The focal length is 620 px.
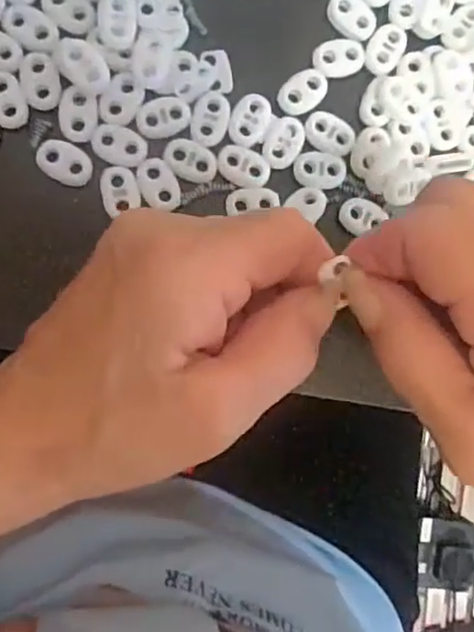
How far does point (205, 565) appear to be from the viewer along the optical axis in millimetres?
316

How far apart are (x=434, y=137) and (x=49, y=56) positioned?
6.47 inches

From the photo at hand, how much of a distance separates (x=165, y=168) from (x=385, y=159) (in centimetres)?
9.2

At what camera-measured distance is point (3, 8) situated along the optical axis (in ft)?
0.802

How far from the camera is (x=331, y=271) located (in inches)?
7.66

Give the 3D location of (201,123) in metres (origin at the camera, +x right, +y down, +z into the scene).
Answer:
(-0.015, -0.080, 0.255)

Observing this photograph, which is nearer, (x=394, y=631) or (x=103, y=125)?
(x=103, y=125)

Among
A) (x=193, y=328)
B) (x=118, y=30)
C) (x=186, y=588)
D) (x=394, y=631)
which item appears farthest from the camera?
(x=394, y=631)

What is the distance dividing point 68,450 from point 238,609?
0.181 meters

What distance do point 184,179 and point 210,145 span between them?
1.8 centimetres

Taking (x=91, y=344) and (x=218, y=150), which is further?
(x=218, y=150)

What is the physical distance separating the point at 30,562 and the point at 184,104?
227 mm

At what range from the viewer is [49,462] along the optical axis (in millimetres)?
169

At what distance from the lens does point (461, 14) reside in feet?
0.876

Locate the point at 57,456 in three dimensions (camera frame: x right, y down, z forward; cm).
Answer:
(-4.9, 3.8, 16.9)

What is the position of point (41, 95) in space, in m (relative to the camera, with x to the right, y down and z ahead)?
(-0.078, -0.088, 0.247)

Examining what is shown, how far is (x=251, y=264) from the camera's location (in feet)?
0.558

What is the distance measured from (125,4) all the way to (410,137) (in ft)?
0.427

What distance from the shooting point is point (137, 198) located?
0.251 m

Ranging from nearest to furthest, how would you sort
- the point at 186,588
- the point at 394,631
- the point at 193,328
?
1. the point at 193,328
2. the point at 186,588
3. the point at 394,631

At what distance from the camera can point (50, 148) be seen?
0.808ft

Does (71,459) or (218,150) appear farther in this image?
(218,150)

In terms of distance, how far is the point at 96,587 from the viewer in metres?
0.292
